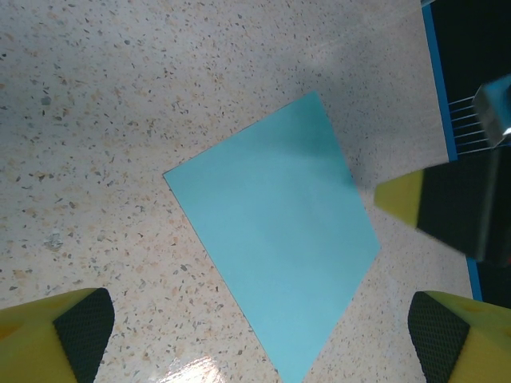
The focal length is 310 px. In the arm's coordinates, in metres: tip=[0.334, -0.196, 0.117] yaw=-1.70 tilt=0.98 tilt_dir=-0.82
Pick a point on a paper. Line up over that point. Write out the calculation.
Paper: pixel (268, 199)
Going straight down, the gripper lands at: (126, 284)
Gap right in the picture ≈ 0.108 m
Gap up in the picture ≈ 0.062 m
Picture right, in the arm's axes = (cos(yaw), sin(yaw)) = (cos(-1.70), sin(-1.70)) = (-0.129, -0.992)
Picture up, in the arm's axes = (-sin(yaw), cos(yaw)) = (0.992, -0.129)
Move = gap right × picture right + gap up × picture up = 0.108 × (-0.129, -0.992) + 0.062 × (0.992, -0.129) = (0.048, -0.115) m
Goal = tip + move = (0.334, -0.196) + (0.048, -0.115) = (0.382, -0.311) m
Distance to move = √(0.048² + (-0.115)²) = 0.125 m
Already lined up (within 0.02 m)? 0.125 ≥ 0.02, so no
